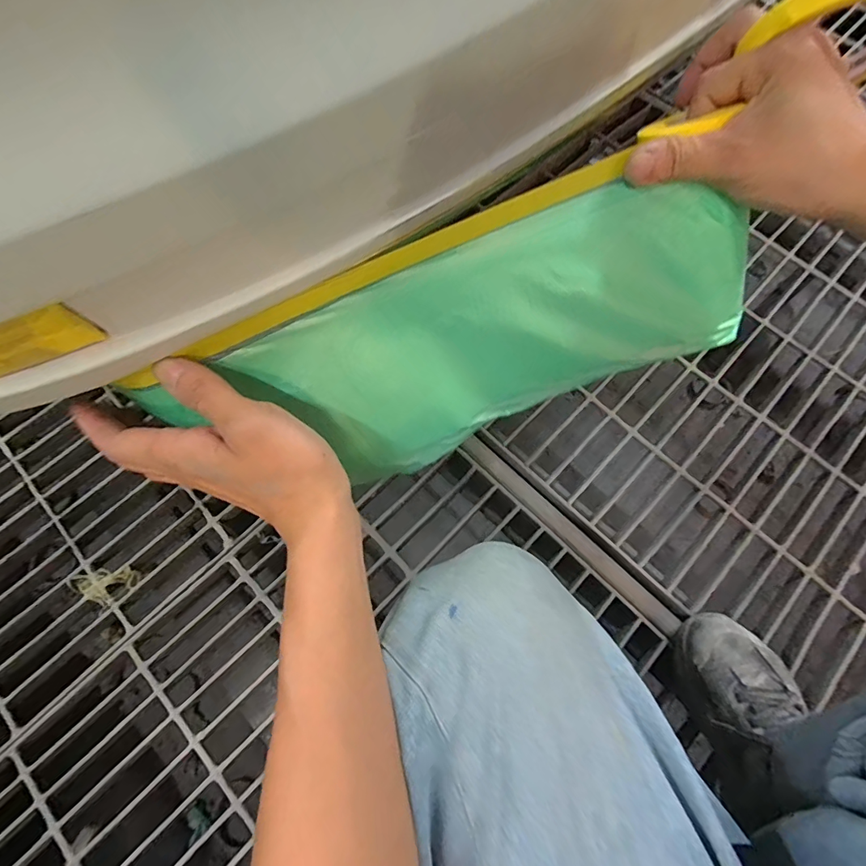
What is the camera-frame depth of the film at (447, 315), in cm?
30.0
